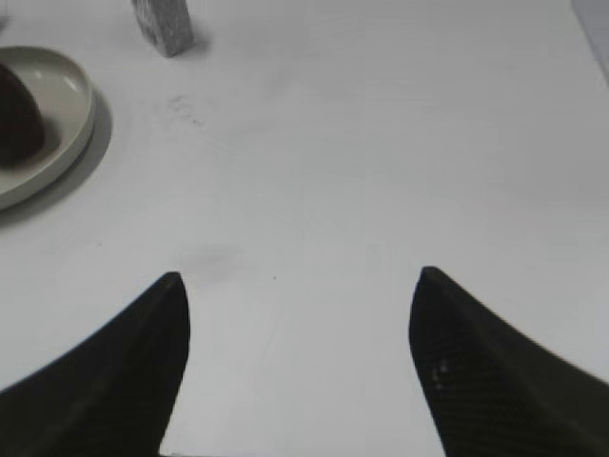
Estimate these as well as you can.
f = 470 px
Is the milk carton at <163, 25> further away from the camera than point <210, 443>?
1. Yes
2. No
1. Yes
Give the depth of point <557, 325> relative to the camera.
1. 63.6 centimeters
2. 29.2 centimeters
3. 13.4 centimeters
2. 29.2 centimeters
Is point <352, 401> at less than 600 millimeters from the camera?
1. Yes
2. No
1. Yes
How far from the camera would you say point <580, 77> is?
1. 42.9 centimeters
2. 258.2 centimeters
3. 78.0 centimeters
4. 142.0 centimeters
1. 42.9 centimeters
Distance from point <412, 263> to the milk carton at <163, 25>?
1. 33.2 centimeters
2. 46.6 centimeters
1. 33.2 centimeters
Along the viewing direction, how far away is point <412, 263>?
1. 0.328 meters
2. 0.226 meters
1. 0.328 meters
